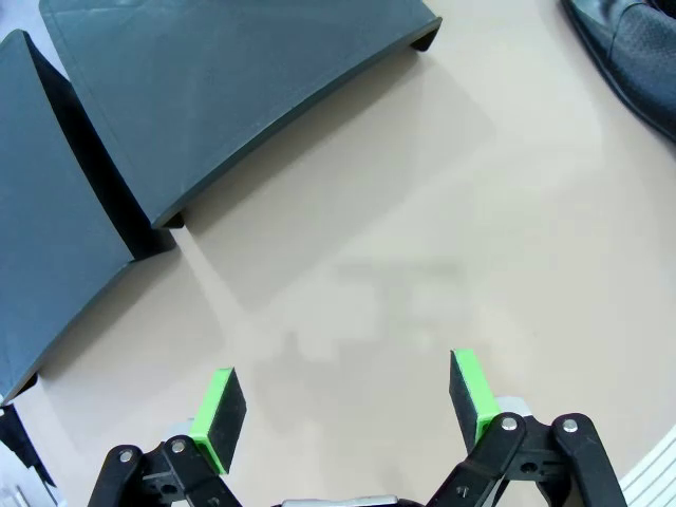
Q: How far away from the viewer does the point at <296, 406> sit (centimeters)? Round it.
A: ~25 centimeters
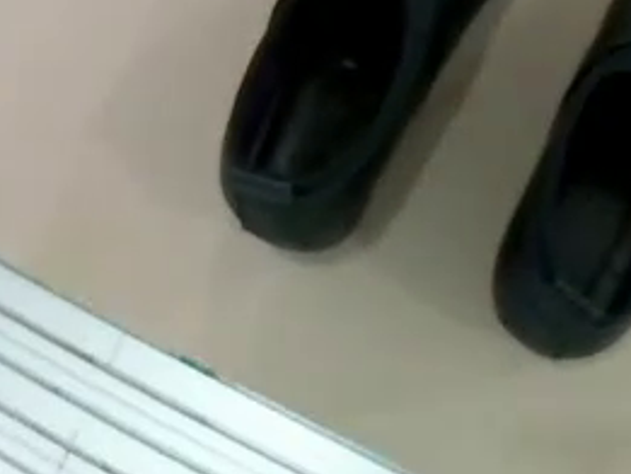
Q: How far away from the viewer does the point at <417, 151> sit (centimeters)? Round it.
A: ~44 centimeters
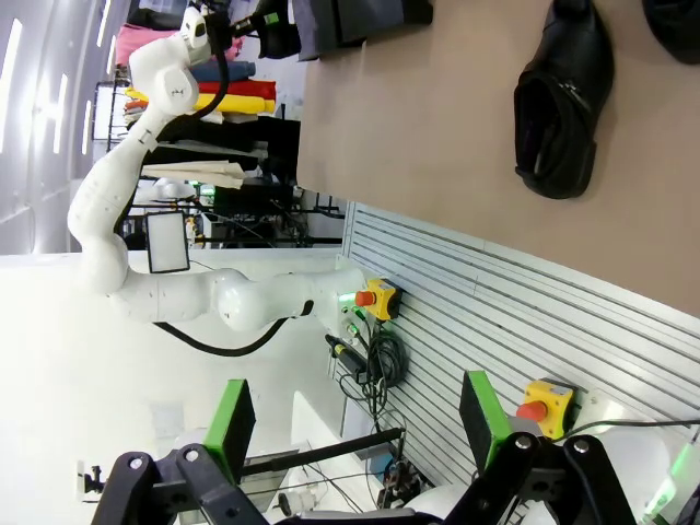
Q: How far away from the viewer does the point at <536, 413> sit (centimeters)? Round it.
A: ~52 centimeters
